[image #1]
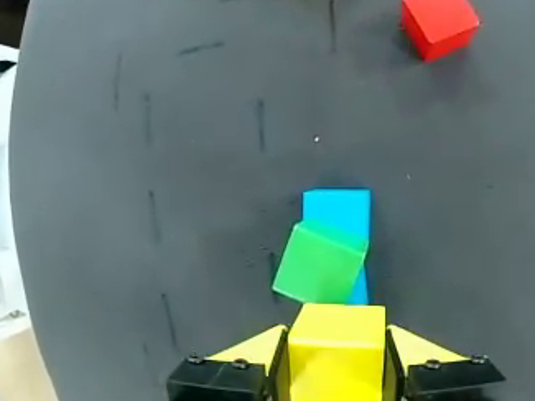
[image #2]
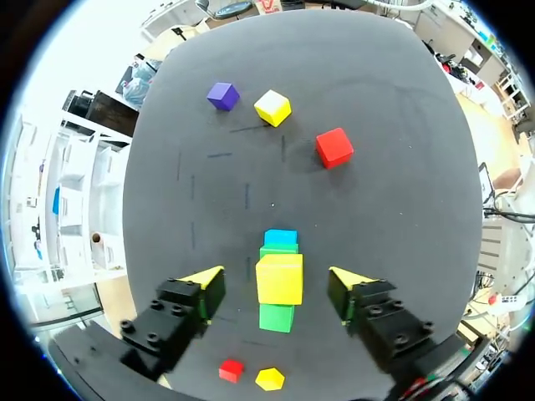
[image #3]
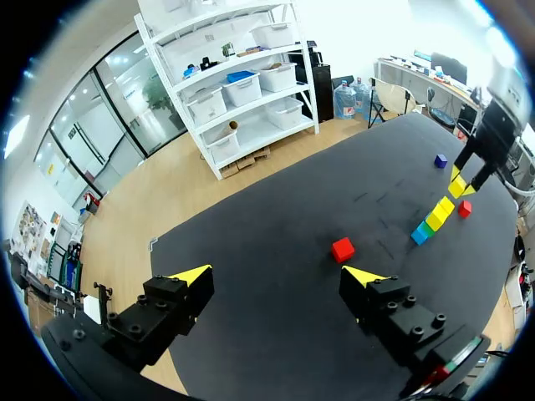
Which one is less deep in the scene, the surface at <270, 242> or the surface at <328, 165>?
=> the surface at <270, 242>
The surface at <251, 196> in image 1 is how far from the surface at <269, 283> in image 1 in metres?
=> about 0.053 m
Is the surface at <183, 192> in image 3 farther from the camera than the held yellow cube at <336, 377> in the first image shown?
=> yes
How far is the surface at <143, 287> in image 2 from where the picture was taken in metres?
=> about 0.246 m
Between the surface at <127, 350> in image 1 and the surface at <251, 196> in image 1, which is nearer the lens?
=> the surface at <251, 196> in image 1
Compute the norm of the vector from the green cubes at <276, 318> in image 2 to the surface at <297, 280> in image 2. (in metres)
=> about 0.071 m
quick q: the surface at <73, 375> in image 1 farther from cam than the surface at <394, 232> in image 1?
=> yes
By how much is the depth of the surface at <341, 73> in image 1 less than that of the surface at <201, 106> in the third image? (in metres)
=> 0.892 m
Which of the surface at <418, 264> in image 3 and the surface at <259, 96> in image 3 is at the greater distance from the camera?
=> the surface at <259, 96> in image 3
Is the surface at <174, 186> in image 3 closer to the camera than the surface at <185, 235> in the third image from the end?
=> no
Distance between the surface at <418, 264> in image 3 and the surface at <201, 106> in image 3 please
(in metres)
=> about 1.434 m
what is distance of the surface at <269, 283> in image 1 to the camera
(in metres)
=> about 0.204 m
